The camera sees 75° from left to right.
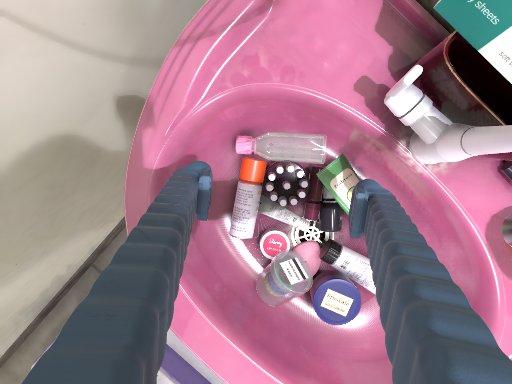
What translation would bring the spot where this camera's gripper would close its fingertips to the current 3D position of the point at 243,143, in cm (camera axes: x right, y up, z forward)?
(-3.7, 6.2, 9.6)

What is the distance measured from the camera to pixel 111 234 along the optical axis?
1.070 m

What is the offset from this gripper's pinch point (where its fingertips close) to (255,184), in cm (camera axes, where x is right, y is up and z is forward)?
(-2.3, 1.4, 10.2)

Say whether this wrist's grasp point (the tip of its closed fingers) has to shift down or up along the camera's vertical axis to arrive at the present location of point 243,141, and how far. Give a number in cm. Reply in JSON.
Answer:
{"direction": "up", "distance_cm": 6.4}

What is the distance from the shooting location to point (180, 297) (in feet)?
1.134

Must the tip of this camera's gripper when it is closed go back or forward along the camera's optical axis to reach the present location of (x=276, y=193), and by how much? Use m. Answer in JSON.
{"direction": "forward", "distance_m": 0.104}

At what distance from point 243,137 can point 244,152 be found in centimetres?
1.8

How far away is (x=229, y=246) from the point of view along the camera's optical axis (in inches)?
17.33

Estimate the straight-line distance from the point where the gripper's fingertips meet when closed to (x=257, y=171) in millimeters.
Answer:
105

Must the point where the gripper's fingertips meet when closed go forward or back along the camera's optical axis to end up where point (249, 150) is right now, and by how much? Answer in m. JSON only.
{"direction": "forward", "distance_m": 0.098}

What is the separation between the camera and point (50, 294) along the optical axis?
104.0 cm

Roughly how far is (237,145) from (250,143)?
0.016 meters

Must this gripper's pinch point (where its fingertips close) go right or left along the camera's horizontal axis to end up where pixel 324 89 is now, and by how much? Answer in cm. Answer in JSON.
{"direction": "right", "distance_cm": 4.3}

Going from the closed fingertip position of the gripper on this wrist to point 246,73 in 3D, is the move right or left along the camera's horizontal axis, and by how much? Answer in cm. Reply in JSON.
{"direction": "left", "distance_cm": 3.1}

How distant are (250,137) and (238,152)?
2.3 centimetres

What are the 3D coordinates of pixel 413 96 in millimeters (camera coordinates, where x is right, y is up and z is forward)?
(125, 76, 266)

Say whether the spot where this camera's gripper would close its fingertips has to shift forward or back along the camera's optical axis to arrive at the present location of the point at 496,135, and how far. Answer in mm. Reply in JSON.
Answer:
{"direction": "back", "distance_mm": 93}

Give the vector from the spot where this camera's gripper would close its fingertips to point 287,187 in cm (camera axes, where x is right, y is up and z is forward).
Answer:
(1.5, 1.0, 9.1)

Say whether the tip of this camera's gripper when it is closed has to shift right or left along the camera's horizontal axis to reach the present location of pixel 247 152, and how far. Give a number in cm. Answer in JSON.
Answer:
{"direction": "left", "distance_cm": 3.2}

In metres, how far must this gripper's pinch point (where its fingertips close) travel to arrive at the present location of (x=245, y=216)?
0.114
